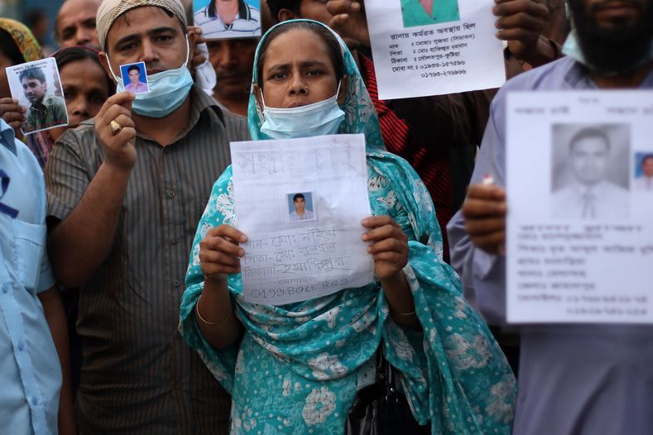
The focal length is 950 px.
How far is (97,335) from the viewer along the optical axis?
385cm

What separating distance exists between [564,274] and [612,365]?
0.34m

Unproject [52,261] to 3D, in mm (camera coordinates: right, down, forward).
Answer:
(-1040, 168, 3595)

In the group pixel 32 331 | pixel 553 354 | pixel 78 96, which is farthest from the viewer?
pixel 78 96

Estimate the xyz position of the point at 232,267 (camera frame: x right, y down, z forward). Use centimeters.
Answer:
(-31, 17, 315)

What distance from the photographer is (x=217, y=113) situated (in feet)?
13.7

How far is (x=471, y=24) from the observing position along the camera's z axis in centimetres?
351

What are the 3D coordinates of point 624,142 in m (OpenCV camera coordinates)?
(0.71, -0.18, 2.27)

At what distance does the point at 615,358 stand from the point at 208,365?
1619 mm

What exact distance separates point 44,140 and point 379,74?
2.12 metres

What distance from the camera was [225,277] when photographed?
3.28m

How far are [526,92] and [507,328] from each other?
0.68 metres

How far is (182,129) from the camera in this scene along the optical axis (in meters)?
4.07

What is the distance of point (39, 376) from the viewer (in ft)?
10.6

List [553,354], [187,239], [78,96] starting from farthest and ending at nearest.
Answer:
[78,96] → [187,239] → [553,354]

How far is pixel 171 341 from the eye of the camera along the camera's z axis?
3.78 m

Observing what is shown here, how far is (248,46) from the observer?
4997mm

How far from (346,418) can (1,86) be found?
2.92 metres

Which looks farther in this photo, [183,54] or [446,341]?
[183,54]

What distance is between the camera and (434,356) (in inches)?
129

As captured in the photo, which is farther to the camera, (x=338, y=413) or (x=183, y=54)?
(x=183, y=54)

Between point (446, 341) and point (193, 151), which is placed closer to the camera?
point (446, 341)

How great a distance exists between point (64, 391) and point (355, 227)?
1416 millimetres
